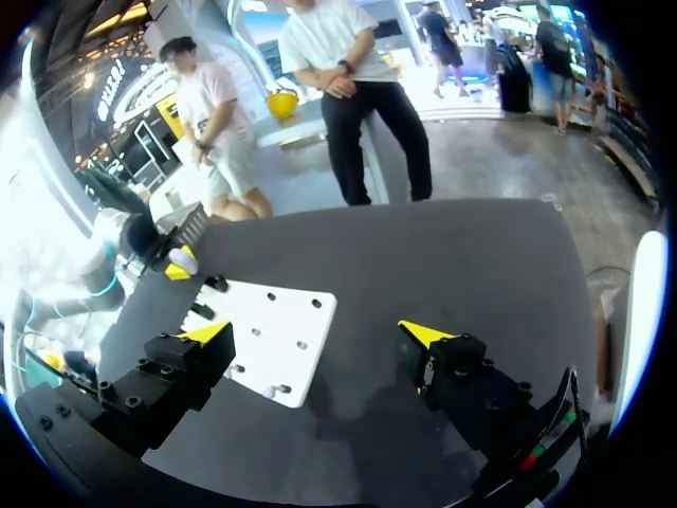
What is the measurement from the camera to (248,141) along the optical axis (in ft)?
3.546

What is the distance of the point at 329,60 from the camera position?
726mm

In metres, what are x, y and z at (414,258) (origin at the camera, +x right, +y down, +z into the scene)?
(0.121, 0.015, 0.289)

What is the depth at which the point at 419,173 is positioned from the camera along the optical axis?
105.9 cm

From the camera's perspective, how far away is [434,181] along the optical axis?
1.363 metres

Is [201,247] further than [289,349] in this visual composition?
Yes

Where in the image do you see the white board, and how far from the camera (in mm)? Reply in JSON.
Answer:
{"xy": [269, 330], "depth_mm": 295}

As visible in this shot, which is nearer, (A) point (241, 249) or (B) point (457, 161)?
(A) point (241, 249)

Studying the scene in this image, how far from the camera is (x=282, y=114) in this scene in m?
1.172

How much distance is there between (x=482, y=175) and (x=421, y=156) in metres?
0.642

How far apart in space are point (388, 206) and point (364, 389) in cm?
29.2

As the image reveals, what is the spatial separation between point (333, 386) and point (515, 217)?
1.140 feet

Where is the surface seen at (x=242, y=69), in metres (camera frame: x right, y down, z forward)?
(-1.098, -2.374, 2.127)

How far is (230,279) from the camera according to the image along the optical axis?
1.348 feet

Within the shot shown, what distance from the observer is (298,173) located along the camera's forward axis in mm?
2213

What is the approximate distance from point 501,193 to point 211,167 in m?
1.792

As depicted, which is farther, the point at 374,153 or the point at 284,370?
the point at 374,153

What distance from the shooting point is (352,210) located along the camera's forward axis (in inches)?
16.00
